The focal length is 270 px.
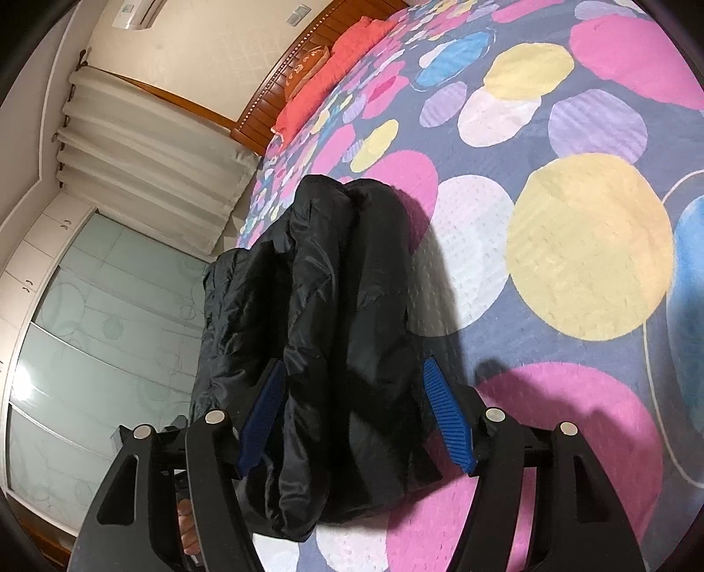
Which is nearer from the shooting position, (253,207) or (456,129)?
(456,129)

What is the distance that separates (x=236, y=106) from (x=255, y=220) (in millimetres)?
1213

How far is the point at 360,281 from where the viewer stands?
0.479 feet

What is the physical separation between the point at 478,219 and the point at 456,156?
7.5cm

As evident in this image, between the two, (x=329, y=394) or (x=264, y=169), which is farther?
(x=264, y=169)

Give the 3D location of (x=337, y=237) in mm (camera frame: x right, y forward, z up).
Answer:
(-11, 160, 35)

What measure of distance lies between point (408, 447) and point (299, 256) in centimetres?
12.4

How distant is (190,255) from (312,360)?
272.3 cm

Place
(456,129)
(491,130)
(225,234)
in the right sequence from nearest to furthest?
(491,130) < (456,129) < (225,234)

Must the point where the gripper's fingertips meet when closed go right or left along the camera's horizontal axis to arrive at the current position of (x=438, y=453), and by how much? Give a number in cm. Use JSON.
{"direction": "right", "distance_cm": 4.2}

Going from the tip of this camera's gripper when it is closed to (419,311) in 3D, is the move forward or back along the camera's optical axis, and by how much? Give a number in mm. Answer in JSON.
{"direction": "forward", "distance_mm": 46}

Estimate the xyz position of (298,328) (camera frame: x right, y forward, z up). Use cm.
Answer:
(-2.9, 13.6, -1.7)

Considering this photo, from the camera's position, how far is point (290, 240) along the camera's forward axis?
20.6 centimetres

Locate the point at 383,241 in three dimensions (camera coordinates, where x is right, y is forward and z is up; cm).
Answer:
(1.7, 16.2, 3.3)

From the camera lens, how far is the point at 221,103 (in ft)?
4.46

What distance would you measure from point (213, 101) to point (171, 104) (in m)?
0.33

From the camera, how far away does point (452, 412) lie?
0.266 feet

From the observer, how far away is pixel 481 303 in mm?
140

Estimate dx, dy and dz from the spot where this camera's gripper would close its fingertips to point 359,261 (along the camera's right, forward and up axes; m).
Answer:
(0.001, 0.024, 0.056)

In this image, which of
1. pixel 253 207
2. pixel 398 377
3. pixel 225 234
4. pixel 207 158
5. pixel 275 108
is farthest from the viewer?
pixel 225 234

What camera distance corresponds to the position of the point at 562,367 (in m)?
0.09

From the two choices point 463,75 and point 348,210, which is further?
point 463,75

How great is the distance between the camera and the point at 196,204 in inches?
72.97

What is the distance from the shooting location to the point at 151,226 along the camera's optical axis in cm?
194.0

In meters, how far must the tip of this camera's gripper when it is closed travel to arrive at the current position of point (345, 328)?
0.02

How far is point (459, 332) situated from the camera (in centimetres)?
14.5

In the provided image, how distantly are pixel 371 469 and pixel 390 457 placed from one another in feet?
0.04
